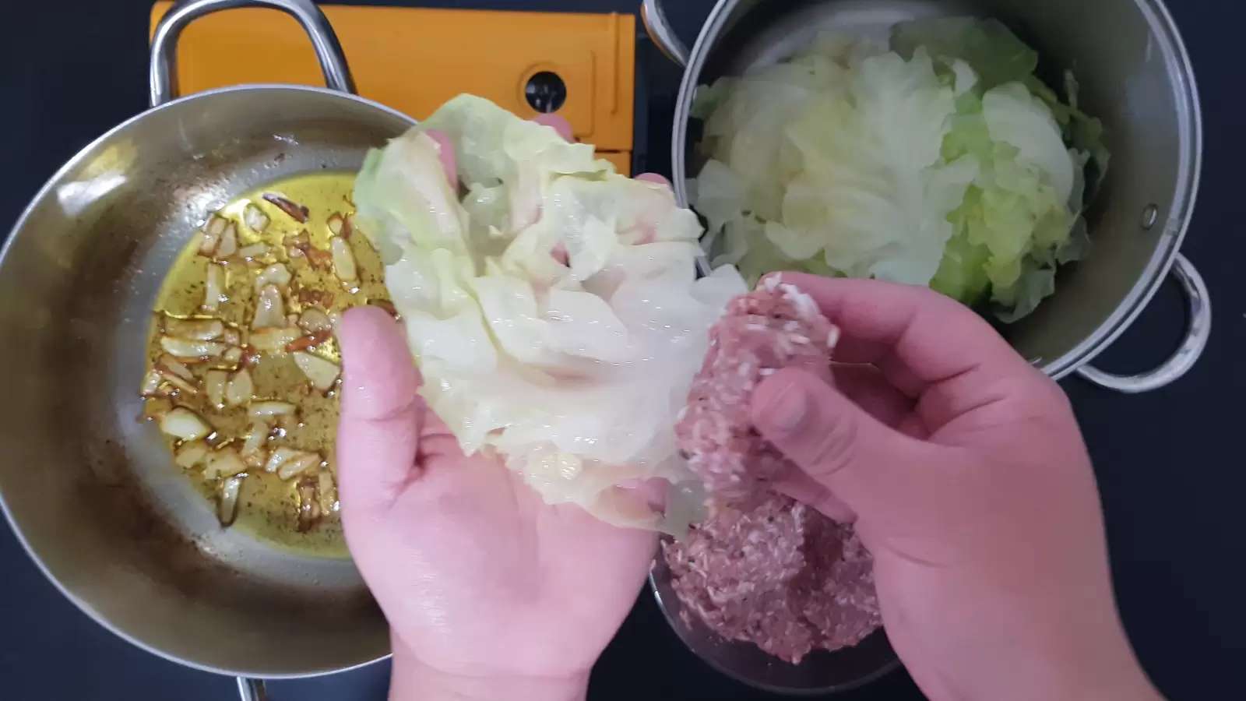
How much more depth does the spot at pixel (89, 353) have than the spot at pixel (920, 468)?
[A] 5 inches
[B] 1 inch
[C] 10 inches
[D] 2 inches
A
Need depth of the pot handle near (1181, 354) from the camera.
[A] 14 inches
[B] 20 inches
A
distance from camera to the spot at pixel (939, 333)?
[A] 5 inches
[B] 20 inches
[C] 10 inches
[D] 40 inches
C
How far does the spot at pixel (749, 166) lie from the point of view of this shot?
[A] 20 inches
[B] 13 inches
B
